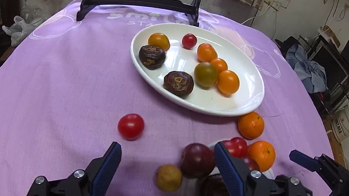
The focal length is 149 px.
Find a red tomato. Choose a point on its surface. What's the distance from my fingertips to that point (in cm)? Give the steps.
Where the fingertips would meet: pixel (167, 145), depth ≈ 13.1 cm
Red tomato: pixel (131, 127), depth ≈ 15.4 cm
Forward = object depth - fingertip depth = 15.4 - 13.1 = 2.3 cm
Right of the fingertips ≈ -3.8 cm
Down from the fingertips ≈ -1.3 cm
Distance = √(forward² + right² + down²) = √(2.3² + (-3.8)² + (-1.3)²) = 4.6 cm
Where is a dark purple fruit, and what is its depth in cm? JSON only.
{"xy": [197, 160], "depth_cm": 13.8}
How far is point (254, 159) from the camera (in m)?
0.158
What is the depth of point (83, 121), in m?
0.162
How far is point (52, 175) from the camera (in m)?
0.115
